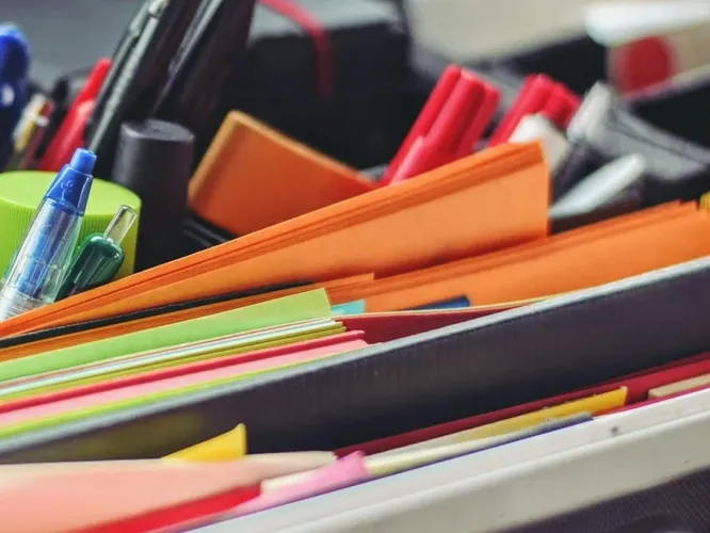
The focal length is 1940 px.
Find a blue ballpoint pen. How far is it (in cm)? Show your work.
Position in the image: (46, 243)
Endpoints: (6, 319), (90, 151)
Span in the image = √((90 - 6)² + (319 - 151)²) = 188 px
True span ≈ 5.7 cm
Distance = focal length × true span / span in the image = 1940 × 5.7 / 188 = 58.8 cm
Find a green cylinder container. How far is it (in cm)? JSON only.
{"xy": [16, 221], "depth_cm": 60.9}
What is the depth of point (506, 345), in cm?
60.0
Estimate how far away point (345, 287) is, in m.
0.62
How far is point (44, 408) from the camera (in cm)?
55.5
